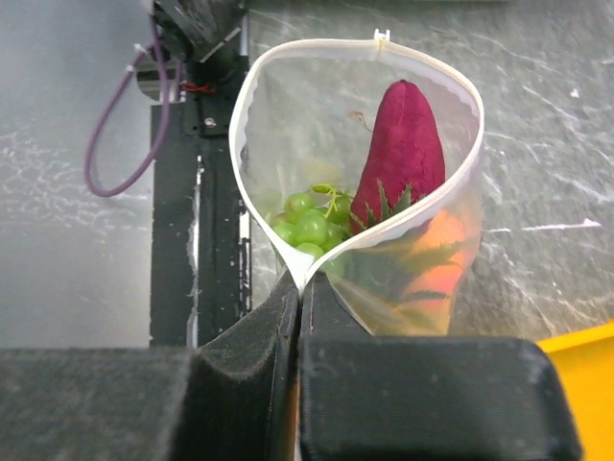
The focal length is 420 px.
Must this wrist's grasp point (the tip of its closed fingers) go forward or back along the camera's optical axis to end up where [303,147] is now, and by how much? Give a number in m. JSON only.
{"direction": "forward", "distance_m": 0.087}

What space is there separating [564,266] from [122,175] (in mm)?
556

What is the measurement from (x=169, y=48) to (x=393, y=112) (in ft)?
1.11

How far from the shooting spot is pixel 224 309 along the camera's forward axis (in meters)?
0.49

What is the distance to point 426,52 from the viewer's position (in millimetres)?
556

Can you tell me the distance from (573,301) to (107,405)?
0.56m

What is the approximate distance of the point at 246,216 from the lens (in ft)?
1.69

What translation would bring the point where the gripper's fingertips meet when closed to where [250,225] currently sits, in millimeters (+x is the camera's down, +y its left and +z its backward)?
(-25, 68, -364)

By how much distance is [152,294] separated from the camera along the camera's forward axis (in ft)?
1.62

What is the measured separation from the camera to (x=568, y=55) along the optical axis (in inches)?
21.59

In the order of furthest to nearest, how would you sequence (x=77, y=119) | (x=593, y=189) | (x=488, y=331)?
(x=77, y=119) > (x=593, y=189) > (x=488, y=331)

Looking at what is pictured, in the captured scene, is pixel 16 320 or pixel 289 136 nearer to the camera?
pixel 289 136

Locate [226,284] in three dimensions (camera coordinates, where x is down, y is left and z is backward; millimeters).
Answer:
(64, 94, -497)

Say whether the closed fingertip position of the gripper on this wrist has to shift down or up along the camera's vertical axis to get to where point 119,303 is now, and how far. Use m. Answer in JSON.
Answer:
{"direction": "down", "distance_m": 0.068}

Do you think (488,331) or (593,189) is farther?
(593,189)

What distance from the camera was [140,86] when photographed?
0.55m

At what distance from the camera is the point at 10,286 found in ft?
1.66

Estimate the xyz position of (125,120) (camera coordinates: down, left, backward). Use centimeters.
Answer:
(-14.3, 23.5, -54.6)

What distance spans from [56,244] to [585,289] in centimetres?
64.0

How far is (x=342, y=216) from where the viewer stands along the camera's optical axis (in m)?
0.22

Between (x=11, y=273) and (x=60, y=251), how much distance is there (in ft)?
0.21

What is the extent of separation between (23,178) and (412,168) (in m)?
0.52

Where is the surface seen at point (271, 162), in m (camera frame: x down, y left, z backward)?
(-0.036, 0.019, -0.225)

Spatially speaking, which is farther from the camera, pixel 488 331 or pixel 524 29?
pixel 524 29

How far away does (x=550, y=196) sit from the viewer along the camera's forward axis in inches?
19.94

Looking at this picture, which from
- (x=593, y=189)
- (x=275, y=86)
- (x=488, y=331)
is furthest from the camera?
(x=593, y=189)

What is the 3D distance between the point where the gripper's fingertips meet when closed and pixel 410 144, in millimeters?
107
